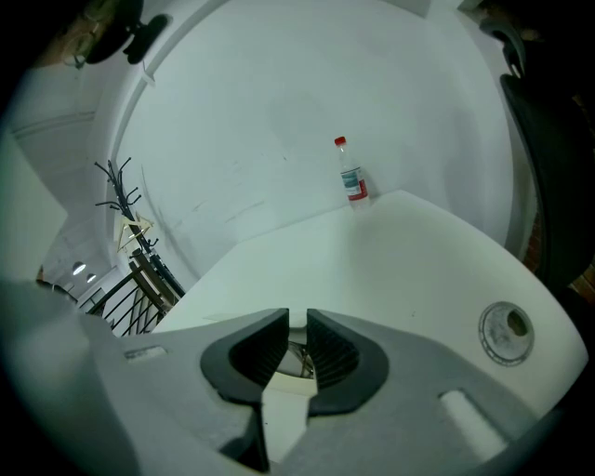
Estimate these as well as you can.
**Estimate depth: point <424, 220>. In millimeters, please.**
249

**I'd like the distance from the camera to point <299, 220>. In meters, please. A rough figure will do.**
0.61

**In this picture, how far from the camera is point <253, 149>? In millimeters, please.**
516

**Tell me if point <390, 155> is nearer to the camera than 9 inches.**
No.

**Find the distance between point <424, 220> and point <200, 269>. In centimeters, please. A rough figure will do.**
134

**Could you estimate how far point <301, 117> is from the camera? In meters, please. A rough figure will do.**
0.43

